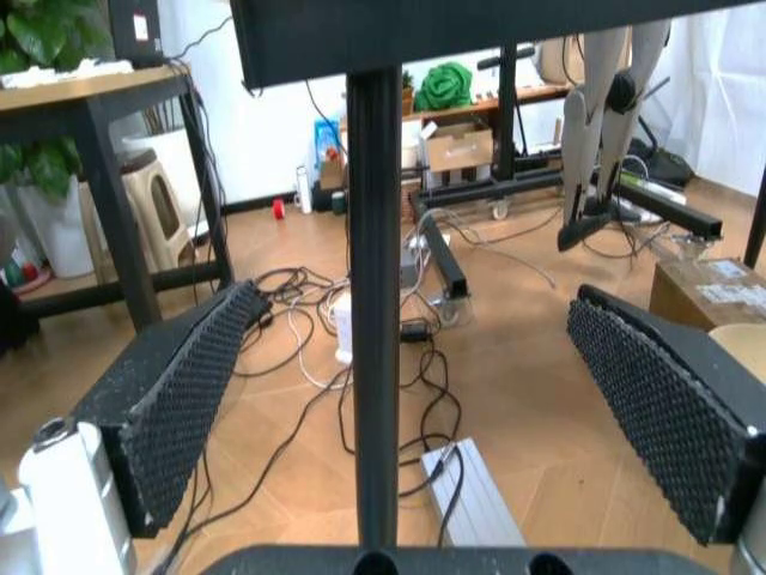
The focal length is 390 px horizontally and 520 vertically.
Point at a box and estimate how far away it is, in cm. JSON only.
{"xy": [706, 294], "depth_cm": 97.3}
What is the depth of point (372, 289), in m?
0.34
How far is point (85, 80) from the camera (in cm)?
78.7
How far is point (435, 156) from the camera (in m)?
2.06
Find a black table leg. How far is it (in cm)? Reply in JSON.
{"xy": [374, 90], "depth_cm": 28.5}
